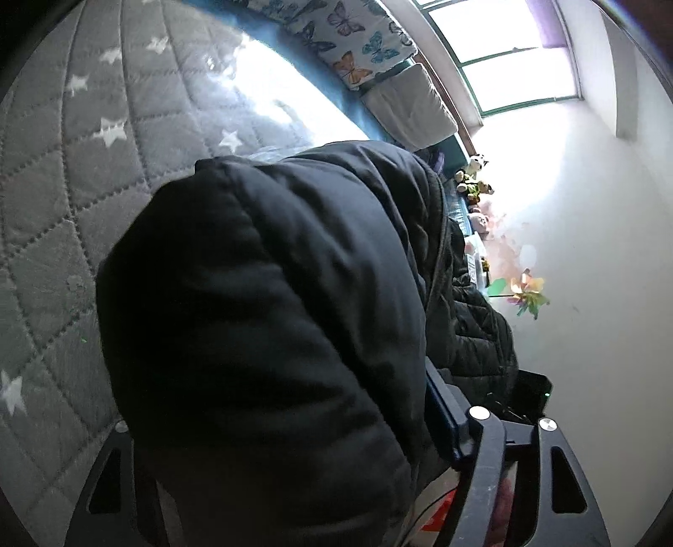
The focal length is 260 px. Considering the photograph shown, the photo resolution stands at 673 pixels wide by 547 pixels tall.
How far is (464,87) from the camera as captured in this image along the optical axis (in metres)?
1.707

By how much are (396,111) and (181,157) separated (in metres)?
1.694

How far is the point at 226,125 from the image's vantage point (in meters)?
0.173

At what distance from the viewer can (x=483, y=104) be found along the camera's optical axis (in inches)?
78.87

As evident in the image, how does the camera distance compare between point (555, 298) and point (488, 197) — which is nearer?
point (555, 298)

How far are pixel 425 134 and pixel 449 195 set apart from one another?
0.623 m

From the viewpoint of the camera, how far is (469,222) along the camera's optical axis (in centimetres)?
195.4

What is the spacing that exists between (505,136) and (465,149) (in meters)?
0.596

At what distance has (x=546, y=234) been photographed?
1576 mm

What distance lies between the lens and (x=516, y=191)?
180.3cm

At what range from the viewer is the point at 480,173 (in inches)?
81.03

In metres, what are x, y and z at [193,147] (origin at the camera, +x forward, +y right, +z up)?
(0.149, -0.104, 0.106)

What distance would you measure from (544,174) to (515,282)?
46.70 inches

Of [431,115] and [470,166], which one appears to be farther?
[470,166]

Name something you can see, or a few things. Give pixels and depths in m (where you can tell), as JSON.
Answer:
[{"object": "black puffer jacket", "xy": [269, 319]}, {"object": "window", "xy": [504, 50]}, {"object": "butterfly-print pillow", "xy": [358, 38]}, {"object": "white pillow", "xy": [412, 110], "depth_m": 1.346}, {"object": "paper pinwheel", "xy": [525, 294], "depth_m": 1.405}]

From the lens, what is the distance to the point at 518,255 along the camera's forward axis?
1732 millimetres

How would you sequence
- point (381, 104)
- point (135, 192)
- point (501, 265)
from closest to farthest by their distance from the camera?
1. point (135, 192)
2. point (381, 104)
3. point (501, 265)

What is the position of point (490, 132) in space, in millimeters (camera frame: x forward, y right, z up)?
(2036, 1657, 1698)
